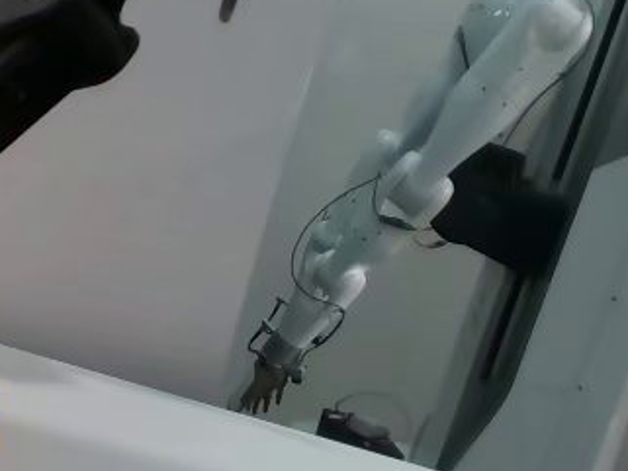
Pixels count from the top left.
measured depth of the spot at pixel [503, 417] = 81.3in
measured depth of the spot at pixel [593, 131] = 79.4in
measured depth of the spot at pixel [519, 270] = 80.8in
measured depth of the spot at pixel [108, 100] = 31.0in
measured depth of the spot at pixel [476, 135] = 74.8in
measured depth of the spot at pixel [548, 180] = 81.1in
